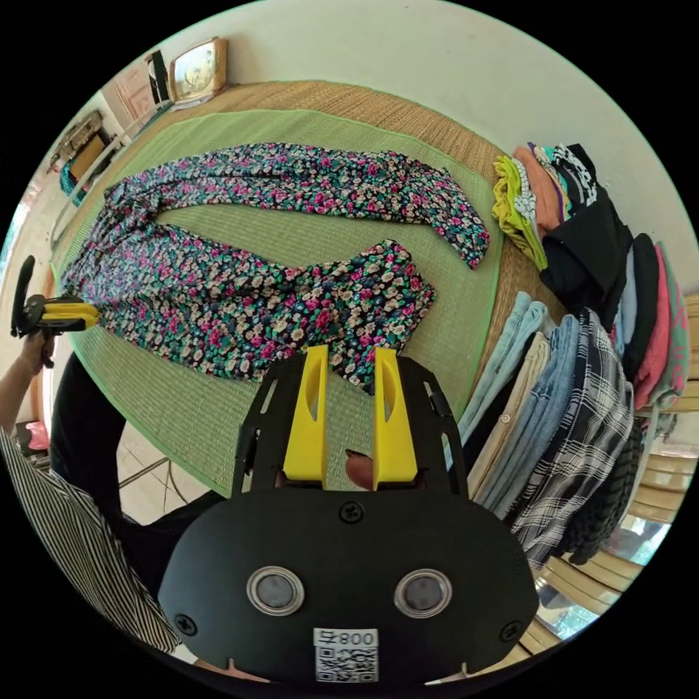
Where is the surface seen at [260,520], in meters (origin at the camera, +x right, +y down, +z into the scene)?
(-0.024, 0.042, 0.041)

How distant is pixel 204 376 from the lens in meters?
0.198

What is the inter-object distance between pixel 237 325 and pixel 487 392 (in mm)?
301

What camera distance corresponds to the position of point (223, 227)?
211 millimetres

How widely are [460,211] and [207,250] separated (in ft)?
1.131

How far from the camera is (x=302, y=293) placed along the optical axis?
0.208 metres

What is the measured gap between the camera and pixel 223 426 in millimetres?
196

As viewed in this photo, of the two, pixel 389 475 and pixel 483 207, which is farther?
pixel 483 207

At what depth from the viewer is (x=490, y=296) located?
240 millimetres

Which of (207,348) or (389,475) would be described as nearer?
(389,475)

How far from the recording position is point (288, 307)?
20.7 cm

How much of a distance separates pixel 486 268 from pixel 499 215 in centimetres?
11.0

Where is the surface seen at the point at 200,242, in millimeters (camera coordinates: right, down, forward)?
(-198, -151, 201)

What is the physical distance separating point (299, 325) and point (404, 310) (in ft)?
0.366

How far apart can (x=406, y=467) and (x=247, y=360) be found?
18.9 cm

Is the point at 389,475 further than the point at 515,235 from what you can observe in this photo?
No

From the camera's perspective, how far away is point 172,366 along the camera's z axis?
0.631ft

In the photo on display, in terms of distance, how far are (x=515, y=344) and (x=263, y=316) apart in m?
0.303

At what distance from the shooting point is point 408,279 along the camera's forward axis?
0.214 meters

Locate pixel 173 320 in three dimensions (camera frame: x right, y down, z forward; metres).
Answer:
(-0.220, -0.045, 0.195)

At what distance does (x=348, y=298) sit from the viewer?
0.689 ft
